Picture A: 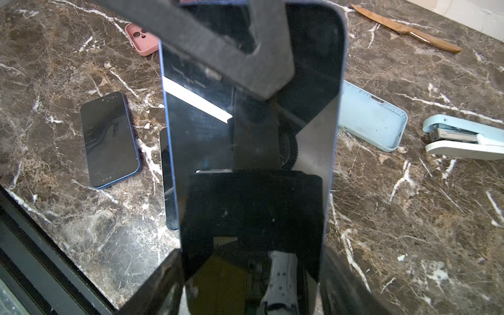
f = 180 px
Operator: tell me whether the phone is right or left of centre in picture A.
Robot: Left
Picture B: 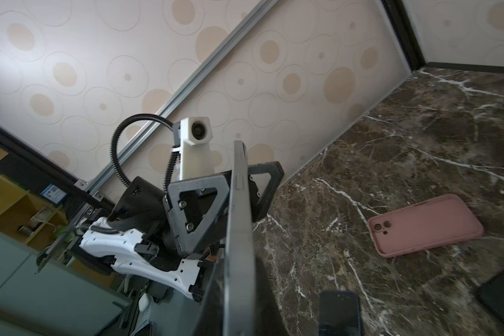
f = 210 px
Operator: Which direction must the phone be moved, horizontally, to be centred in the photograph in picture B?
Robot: Left
